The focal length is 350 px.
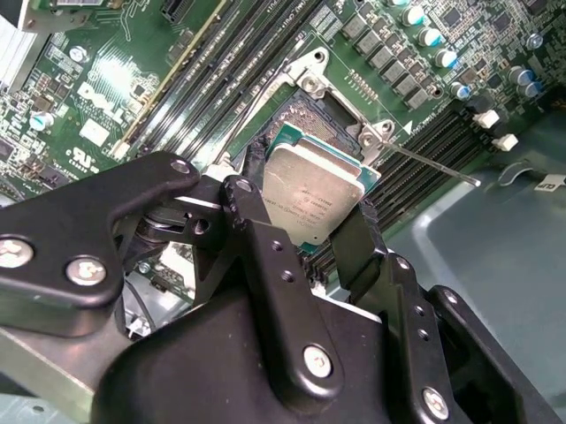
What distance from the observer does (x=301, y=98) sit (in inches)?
7.42

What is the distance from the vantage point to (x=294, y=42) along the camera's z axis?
0.18 m

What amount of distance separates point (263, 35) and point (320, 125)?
5.6 centimetres

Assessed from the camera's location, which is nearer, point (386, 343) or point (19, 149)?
point (386, 343)

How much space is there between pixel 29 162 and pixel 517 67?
28.1cm

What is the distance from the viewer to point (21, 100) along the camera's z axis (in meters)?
0.19

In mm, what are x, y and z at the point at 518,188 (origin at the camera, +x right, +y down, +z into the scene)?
(131, -12, 192)

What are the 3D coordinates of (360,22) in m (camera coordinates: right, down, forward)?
(0.038, -0.091, 0.168)

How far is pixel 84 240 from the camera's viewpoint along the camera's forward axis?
6.7cm

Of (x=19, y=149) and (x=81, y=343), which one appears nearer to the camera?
(x=81, y=343)

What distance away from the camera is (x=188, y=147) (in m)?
0.20

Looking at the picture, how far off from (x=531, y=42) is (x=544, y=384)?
16.4cm

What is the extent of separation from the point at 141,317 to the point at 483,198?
10.68 inches

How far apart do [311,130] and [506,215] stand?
0.12 metres

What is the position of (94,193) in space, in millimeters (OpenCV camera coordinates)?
(-43, -4, 79)

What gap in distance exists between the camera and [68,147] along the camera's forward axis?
203 mm

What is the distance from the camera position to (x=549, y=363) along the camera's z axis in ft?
0.43

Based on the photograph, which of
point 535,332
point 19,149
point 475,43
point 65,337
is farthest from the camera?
point 19,149

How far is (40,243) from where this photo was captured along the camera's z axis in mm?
62

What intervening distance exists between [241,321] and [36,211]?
0.150ft

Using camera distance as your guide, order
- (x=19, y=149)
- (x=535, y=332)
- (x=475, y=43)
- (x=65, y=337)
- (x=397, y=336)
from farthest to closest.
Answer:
(x=19, y=149) > (x=475, y=43) > (x=535, y=332) > (x=397, y=336) > (x=65, y=337)

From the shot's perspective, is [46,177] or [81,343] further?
[46,177]

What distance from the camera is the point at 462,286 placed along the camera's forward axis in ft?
0.59
